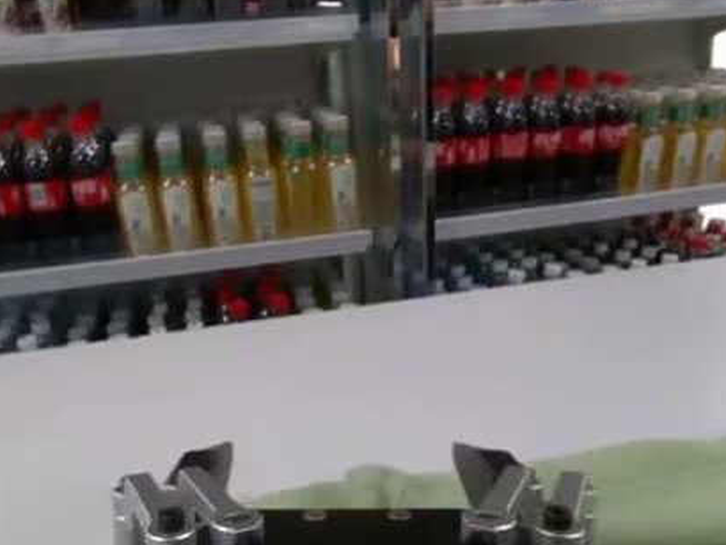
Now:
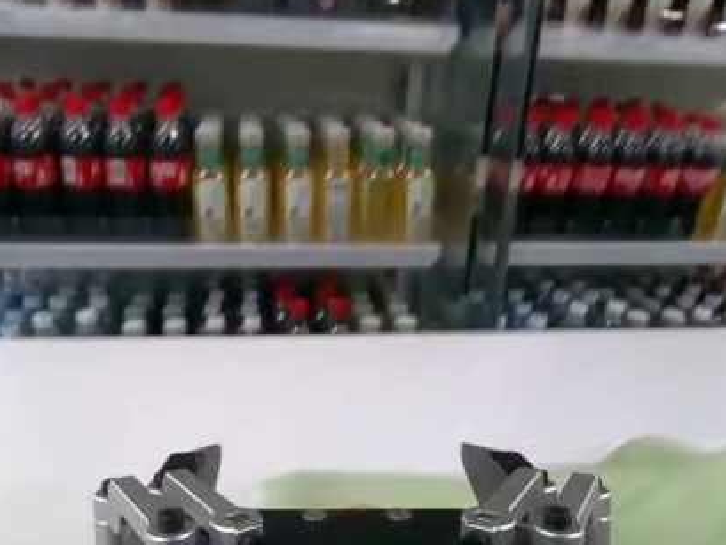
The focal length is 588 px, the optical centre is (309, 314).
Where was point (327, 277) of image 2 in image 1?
[267, 275]
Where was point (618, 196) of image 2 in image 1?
[539, 160]
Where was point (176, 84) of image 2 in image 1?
[95, 102]
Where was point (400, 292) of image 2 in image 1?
[345, 281]
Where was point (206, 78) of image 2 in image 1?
[125, 94]
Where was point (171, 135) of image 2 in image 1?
[88, 153]
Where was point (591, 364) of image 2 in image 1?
[483, 321]
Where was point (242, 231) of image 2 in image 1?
[171, 239]
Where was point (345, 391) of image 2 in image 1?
[234, 375]
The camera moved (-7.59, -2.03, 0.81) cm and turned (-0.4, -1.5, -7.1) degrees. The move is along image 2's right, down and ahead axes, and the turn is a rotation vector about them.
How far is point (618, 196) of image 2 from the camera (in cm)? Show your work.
In image 1: (539, 160)
Lens distortion: small
With the camera's turn undone = (539, 160) rotated by (0.4, 1.5, 7.1) degrees = (575, 185)
Shift in x = 575 - 618 = -43 px
Pixels from centre = 575 - 309 = 266 px
Depth = (focal length * move right - pixels from centre * move ahead) / shift = (588 * (-7.59) - 266 * 0.81) / (-43) = (-4462.92 - 215.46) / (-43) = -4678.38 / (-43) = 108.8 cm
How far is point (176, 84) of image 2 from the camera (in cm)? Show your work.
In image 1: (95, 102)
Lens distortion: small
With the camera's turn undone = (95, 102) rotated by (0.4, 1.5, 7.1) degrees = (139, 75)
Shift in x = 139 - 176 = -37 px
Pixels from centre = 139 - 309 = -170 px
Depth = (focal length * move right - pixels from centre * move ahead) / shift = (588 * (-7.59) - (-170) * 0.81) / (-37) = (-4462.92 - (-137.7)) / (-37) = -4325.22 / (-37) = 116.9 cm
